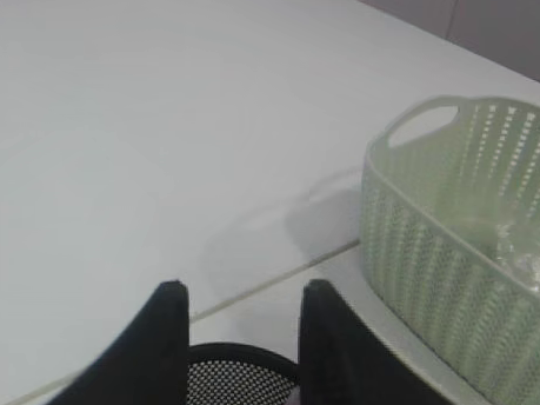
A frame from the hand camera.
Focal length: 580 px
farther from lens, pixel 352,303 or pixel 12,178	Pixel 12,178
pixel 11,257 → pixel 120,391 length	330mm
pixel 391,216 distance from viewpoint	316mm
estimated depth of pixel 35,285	356mm
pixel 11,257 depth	373mm
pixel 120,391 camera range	79mm
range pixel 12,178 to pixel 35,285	118mm
